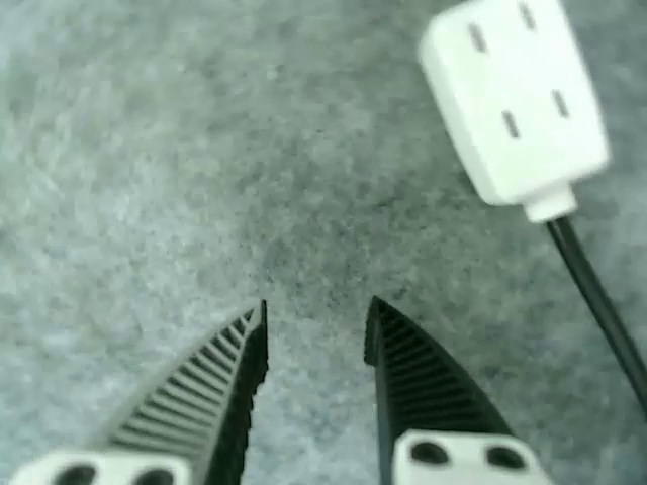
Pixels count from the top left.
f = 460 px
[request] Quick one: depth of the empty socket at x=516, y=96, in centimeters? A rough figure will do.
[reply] 11 cm.
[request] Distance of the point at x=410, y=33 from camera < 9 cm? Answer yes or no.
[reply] No.
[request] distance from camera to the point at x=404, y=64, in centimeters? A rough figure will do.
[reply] 13 cm.
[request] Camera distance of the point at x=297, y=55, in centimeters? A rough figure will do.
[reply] 13 cm.
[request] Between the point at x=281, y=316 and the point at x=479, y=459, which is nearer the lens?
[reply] The point at x=479, y=459.
